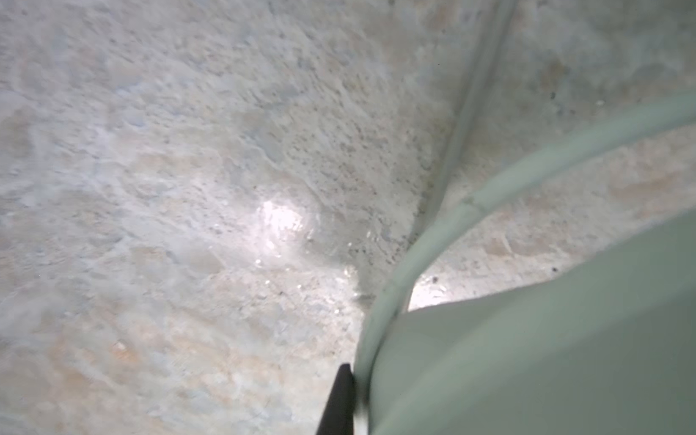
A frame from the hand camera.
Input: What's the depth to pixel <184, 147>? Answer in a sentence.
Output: The depth of pixel <184, 147> is 9.9 centimetres.
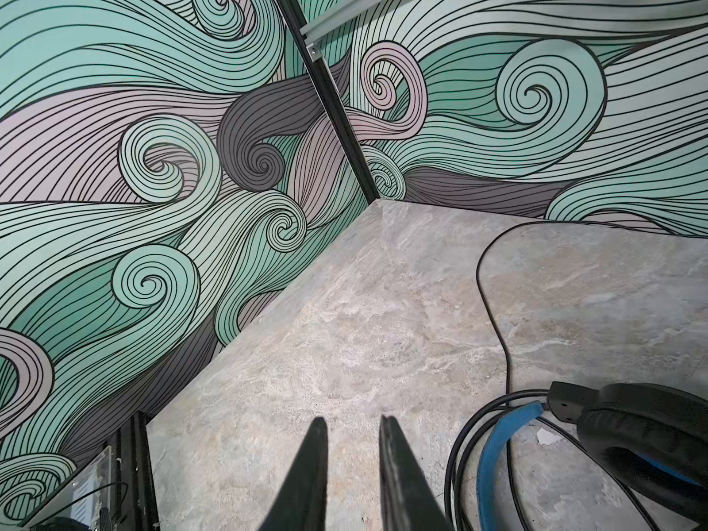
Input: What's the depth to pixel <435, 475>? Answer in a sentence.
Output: The depth of pixel <435, 475> is 32.8 centimetres.
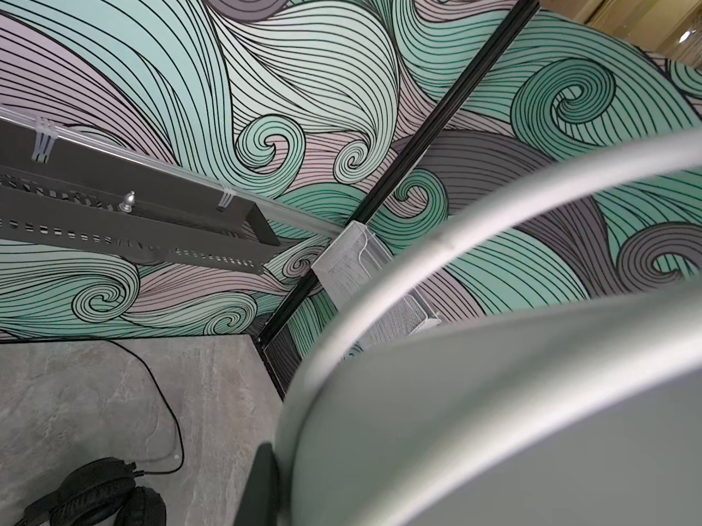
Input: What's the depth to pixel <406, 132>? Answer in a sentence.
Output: The depth of pixel <406, 132> is 84.7 centimetres.
